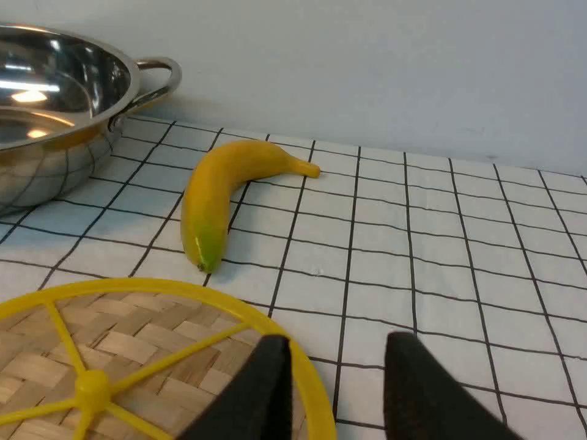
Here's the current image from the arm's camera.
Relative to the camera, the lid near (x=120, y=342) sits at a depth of 31cm.
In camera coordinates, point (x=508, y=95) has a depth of 56cm.
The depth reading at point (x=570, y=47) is 52cm.
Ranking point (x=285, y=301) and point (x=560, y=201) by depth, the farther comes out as point (x=560, y=201).
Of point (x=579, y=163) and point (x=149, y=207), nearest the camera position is point (x=149, y=207).
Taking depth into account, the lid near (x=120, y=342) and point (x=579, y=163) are 51cm apart.
